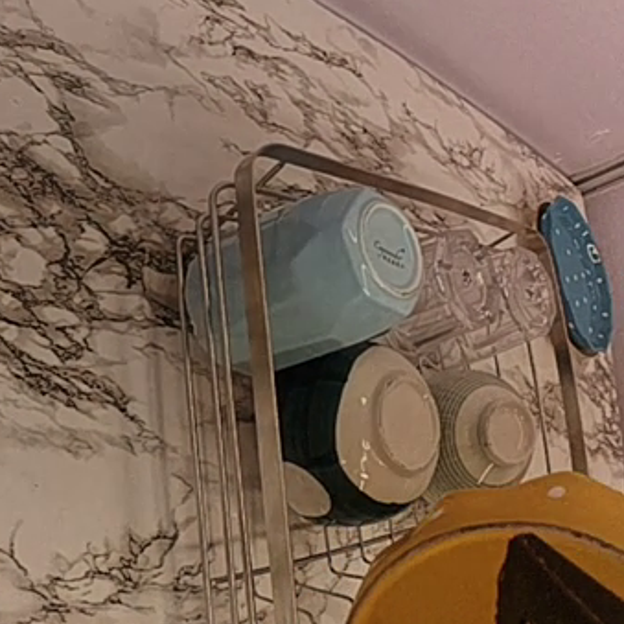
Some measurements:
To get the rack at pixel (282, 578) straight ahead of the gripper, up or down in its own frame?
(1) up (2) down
2
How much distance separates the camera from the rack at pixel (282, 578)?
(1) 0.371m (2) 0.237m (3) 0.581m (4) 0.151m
2
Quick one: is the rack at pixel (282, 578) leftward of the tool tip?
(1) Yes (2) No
2
